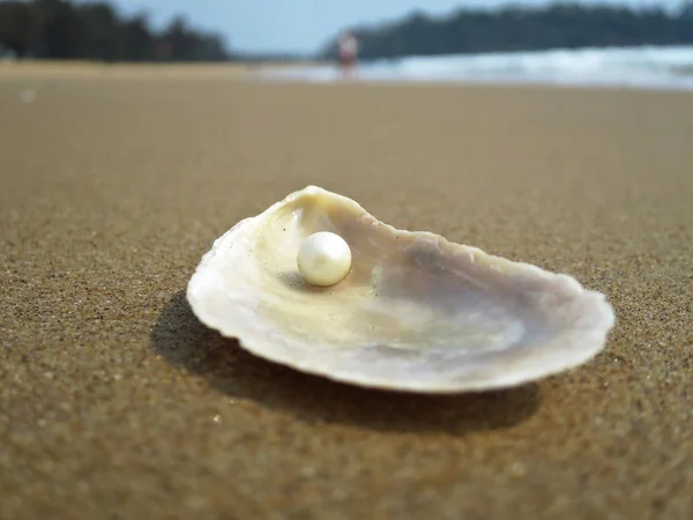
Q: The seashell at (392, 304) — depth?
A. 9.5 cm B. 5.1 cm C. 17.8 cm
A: C. 17.8 cm
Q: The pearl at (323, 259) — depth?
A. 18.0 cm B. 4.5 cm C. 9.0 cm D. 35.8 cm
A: A. 18.0 cm
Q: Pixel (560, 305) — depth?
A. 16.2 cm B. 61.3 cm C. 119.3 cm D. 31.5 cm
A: A. 16.2 cm
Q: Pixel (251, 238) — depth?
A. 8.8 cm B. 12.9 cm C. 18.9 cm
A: C. 18.9 cm
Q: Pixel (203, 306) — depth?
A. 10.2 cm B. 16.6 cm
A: B. 16.6 cm
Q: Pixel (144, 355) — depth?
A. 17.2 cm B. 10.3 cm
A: A. 17.2 cm
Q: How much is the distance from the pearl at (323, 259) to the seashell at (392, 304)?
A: 1.4 cm
